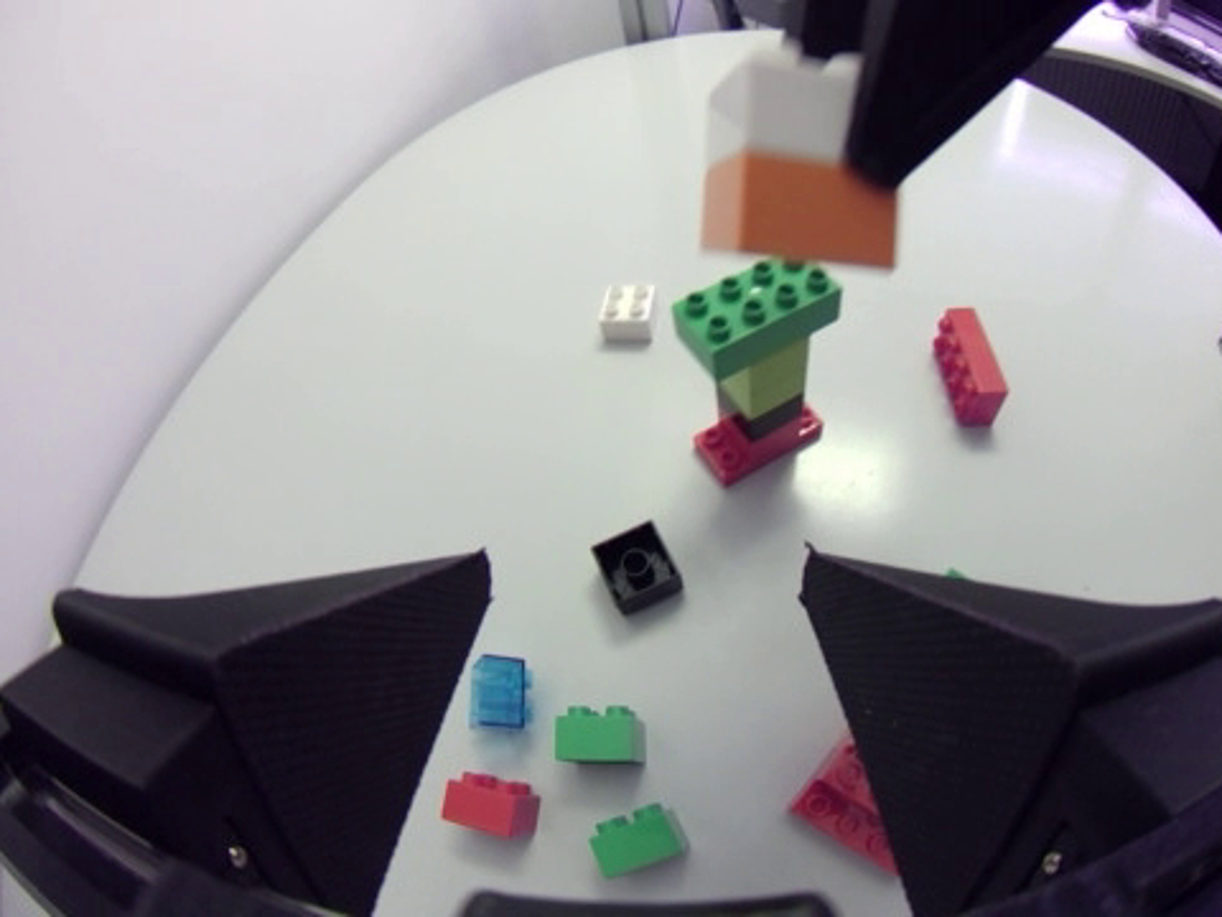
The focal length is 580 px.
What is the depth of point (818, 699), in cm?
22.2
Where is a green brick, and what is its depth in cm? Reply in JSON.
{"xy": [762, 309], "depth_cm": 21.1}
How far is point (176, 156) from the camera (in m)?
0.373
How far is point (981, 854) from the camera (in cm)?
4.4
